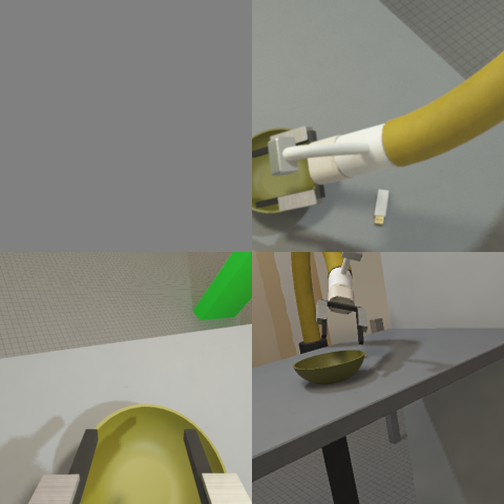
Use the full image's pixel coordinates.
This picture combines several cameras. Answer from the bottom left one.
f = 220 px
Q: Please estimate how far the bowl at pixel (145, 458) lies from point (48, 266). In cm, please. Answer in JSON.
A: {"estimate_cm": 193.2}
Q: How far from the camera would you say the bowl at pixel (145, 458) is? In cm, please. Answer in JSON.
A: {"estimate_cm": 22.6}
Q: How far away from the viewer does point (18, 385) sit? In cm, please. Answer in JSON.
A: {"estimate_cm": 23.5}
Q: between point (70, 372) and point (52, 272) which is further from camera
Answer in JSON.
A: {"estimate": "point (52, 272)"}
Q: How far would I have to move to get from point (79, 316) to point (70, 372) in a straight line? In cm, please. Answer in JSON.
A: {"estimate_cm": 142.9}
Q: What distance is point (48, 266) from the camera at? In cm, please. Answer in JSON.
A: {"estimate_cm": 179.1}
Q: Who's farther from the camera here, point (211, 310) or point (79, 316)? Answer in JSON.
A: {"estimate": "point (211, 310)"}
Q: Can you tell how far point (70, 463) is from the camera? In cm, please. Answer in JSON.
A: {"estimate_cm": 20.8}
